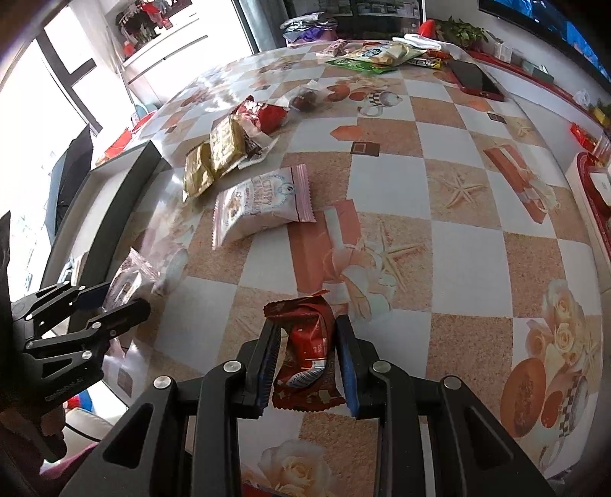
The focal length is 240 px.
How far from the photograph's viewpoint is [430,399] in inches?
2.46

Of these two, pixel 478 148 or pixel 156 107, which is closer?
pixel 478 148

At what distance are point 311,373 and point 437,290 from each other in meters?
0.09

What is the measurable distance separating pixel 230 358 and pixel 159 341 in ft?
0.23

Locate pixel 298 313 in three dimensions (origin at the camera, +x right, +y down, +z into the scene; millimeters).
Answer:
(-5, 24, 108)

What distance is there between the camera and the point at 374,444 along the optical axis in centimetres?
9.6

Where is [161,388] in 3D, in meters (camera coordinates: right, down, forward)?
(-0.050, 0.043, 0.060)

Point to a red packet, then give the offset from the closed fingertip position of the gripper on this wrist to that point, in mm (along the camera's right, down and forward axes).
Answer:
[306, 344], offset (-2, 0, -30)

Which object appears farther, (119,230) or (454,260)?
(119,230)

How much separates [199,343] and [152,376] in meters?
0.06

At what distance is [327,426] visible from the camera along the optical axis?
0.352 feet

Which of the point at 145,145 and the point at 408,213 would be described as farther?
the point at 145,145

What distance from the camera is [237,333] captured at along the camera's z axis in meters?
0.14

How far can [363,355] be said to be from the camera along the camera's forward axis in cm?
8.8

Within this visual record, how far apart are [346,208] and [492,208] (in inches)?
4.73

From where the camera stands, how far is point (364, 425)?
0.10 m

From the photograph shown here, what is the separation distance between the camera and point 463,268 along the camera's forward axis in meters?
0.13

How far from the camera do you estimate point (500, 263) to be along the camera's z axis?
12.3cm
